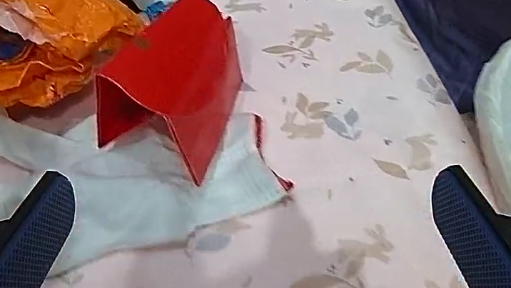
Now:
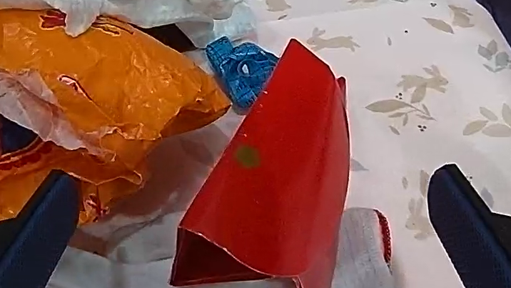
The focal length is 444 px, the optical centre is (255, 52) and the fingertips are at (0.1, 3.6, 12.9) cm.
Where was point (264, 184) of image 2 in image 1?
[154, 60]
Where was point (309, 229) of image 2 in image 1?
[184, 92]
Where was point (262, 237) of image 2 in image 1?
[149, 88]
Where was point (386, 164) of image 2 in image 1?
[271, 87]
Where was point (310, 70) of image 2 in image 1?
[200, 7]
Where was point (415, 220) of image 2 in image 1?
[288, 125]
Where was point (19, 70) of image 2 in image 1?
out of view
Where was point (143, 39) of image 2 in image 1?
out of view
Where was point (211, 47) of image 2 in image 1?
[149, 7]
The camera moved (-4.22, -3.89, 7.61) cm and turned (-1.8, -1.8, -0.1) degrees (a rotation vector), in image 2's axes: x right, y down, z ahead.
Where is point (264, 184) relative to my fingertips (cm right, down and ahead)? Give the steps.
Match in image 1: (154, 60)
Lens distortion: small
With the camera's turn undone = (154, 60) rotated by (1.8, 1.8, 0.1) degrees = (169, 46)
Parallax in y = 46 - 184 = -138 px
Pixels from centre = 46 - 52 = -6 px
Depth = (focal length * move down - pixels from centre * move ahead) / parallax = (444 * (-3.89) - (-6) * 7.61) / (-138) = (-1727.16 - (-45.66)) / (-138) = -1681.5 / (-138) = 12.2 cm
Right of the camera = (x - centre x) * depth / focal length = (264 - 255) * 12.2 / 444 = 0.2 cm
Down from the camera = (y - centre y) * depth / focal length = (184 - 52) * 12.2 / 444 = 3.6 cm
Offset = (right, down, depth) - fingertips = (0.2, 3.6, 12.2) - (0.1, 3.6, 12.9) = (0.1, 0.0, -0.7) cm
Between the fingers? yes
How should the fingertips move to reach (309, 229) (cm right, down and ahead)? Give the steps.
Match in image 1: (184, 92)
Lens distortion: large, but it mostly cancels out here
With the camera's turn undone = (184, 92) rotated by (1.8, 1.8, 0.1) degrees = (198, 78)
Parallax in y = 78 - 229 = -151 px
Pixels from centre = 78 - 52 = 26 px
Depth = (focal length * move down - pixels from centre * move ahead) / parallax = (444 * (-3.89) - 26 * 7.61) / (-151) = (-1727.16 - 197.86) / (-151) = -1925.02 / (-151) = 12.7 cm
Right of the camera ≈ 1.6 cm
Down from the camera ≈ 5.4 cm
Offset = (right, down, depth) - fingertips = (1.6, 5.4, 12.7) - (0.1, 3.6, 12.9) = (1.5, 1.8, -0.2) cm
Between the fingers? maybe
